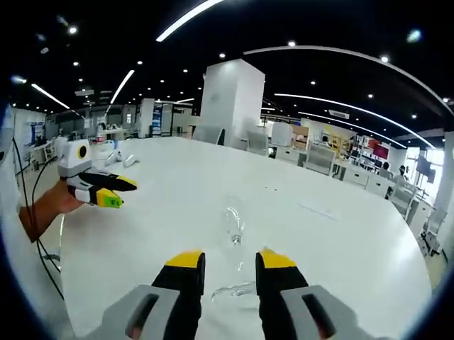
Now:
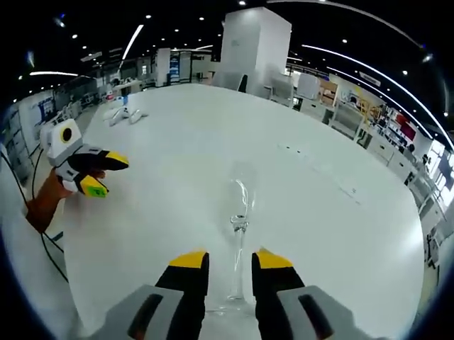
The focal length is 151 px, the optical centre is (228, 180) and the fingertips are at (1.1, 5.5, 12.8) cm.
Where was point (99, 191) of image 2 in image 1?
[114, 201]
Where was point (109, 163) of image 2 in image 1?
[120, 183]
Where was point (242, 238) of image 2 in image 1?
[237, 250]
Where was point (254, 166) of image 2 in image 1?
[240, 201]
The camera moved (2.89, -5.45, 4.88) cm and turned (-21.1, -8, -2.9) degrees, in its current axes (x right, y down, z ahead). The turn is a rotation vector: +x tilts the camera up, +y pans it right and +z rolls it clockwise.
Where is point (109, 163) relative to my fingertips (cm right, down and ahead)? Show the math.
Match in image 1: (120, 183)
Lens distortion: too large to triangulate
Estimated depth ≈ 19.9 cm
Right of the camera ≈ -20.5 cm
Down from the camera ≈ -3.0 cm
Offset = (right, down, depth) - fingertips = (-20.5, -3.0, 19.9) - (1.1, 5.5, 12.8) = (-21.6, -8.5, 7.1) cm
Between the fingers? no
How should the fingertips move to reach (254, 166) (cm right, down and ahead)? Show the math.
Match in image 1: (240, 201)
Lens distortion: small
Without the rotation = (240, 201) rotated by (21.1, 8, 2.9) degrees = (263, 146)
Shift in y = 146 - 166 = -20 px
Pixels from centre = 146 - 180 = -34 px
Depth = (focal length · move down - pixels from centre · move ahead) / shift = (151 · (-5.45) - (-34) · 4.88) / (-20) = (-822.95 - (-165.92)) / (-20) = -657.03 / (-20) = 32.9 cm
Right of the camera = (x - centre x) · depth / focal length = (254 - 228) · 32.9 / 151 = 5.7 cm
Down from the camera = (y - centre y) · depth / focal length = (166 - 180) · 32.9 / 151 = -3.1 cm
Offset = (right, down, depth) - fingertips = (5.7, -3.1, 32.9) - (1.1, 5.5, 12.8) = (4.6, -8.6, 20.1) cm
Between the fingers? no
